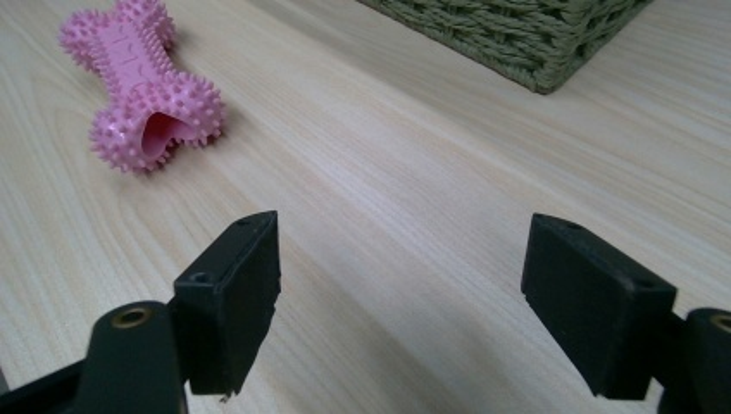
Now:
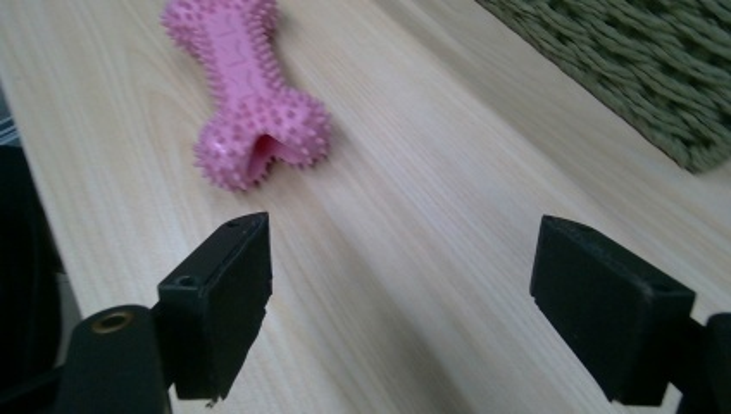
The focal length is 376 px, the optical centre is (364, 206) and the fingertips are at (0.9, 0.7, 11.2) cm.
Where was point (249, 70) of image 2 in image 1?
[141, 64]
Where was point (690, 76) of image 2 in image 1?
[510, 9]
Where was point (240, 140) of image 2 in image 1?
[131, 118]
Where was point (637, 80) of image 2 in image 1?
[478, 25]
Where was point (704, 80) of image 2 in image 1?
[519, 9]
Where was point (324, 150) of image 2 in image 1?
[218, 123]
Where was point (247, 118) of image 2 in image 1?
[138, 100]
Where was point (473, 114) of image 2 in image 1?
[355, 81]
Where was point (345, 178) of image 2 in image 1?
[244, 149]
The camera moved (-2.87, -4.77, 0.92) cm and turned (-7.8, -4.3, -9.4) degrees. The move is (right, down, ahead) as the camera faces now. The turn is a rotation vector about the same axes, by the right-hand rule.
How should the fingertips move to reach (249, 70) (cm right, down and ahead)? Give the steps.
In image 1: (141, 64)
Lens distortion: small
With the camera's turn undone = (141, 64) rotated by (7.8, 4.3, 9.4) degrees = (194, -25)
Shift in y = -25 - 70 = -95 px
Pixels from centre = -25 - 206 = -231 px
Depth = (focal length * move down - pixels from centre * move ahead) / shift = (376 * (-4.77) - (-231) * 0.92) / (-95) = (-1793.52 - (-212.52)) / (-95) = -1581 / (-95) = 16.6 cm
Right of the camera = (x - centre x) * depth / focal length = (249 - 364) * 16.6 / 376 = -5.1 cm
Down from the camera = (y - centre y) * depth / focal length = (70 - 206) * 16.6 / 376 = -6.0 cm
Offset = (right, down, depth) - fingertips = (-5.1, -6.0, 16.6) - (0.9, 0.7, 11.2) = (-6.0, -6.7, 5.4) cm
Between the fingers? no
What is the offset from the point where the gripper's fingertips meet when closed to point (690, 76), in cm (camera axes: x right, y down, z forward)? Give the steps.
In image 1: (510, 9)
Lens distortion: small
With the camera's turn undone = (510, 9) rotated by (7.8, 4.3, 9.4) degrees = (597, -37)
Shift in y = -37 - 76 = -113 px
Pixels from centre = -37 - 206 = -243 px
Depth = (focal length * move down - pixels from centre * move ahead) / shift = (376 * (-4.77) - (-243) * 0.92) / (-113) = (-1793.52 - (-223.56)) / (-113) = -1569.96 / (-113) = 13.9 cm
Right of the camera: about 12.2 cm
Down from the camera: about -4.9 cm
Offset = (right, down, depth) - fingertips = (12.2, -4.9, 13.9) - (0.9, 0.7, 11.2) = (11.3, -5.6, 2.7) cm
Between the fingers? no
